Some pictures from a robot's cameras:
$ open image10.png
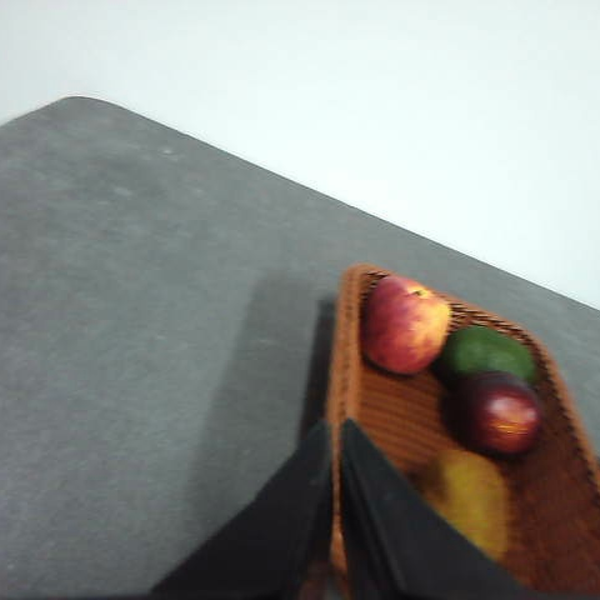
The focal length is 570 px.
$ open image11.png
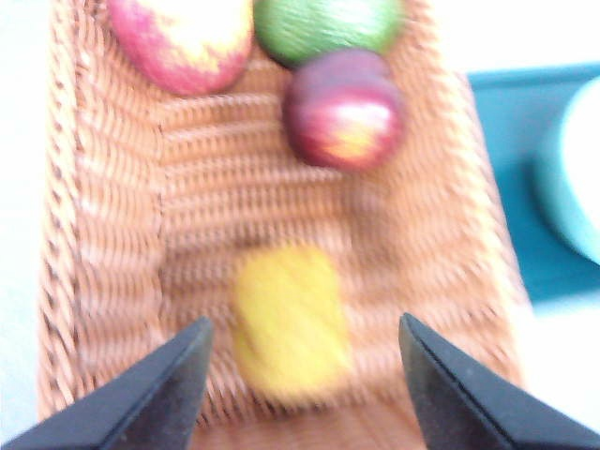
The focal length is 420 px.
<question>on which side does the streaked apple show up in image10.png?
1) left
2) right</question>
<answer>2) right</answer>
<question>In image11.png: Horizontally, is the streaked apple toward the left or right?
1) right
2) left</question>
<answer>2) left</answer>
